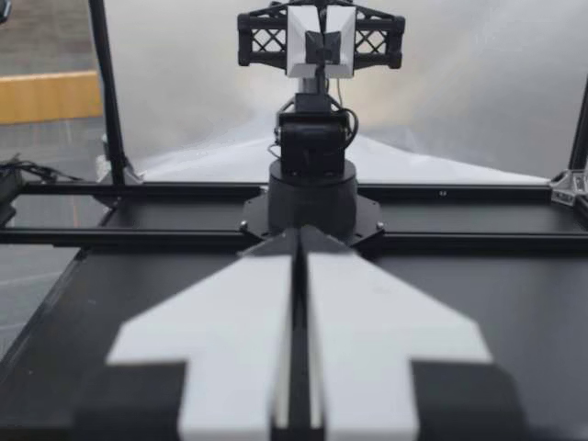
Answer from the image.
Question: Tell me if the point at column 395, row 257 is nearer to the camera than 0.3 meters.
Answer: No

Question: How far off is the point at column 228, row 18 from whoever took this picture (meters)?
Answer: 0.926 meters

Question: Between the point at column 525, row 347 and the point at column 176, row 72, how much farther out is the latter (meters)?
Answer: 0.399 meters

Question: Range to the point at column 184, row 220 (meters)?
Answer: 0.818 meters

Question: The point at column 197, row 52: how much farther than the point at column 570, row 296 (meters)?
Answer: 0.313 meters

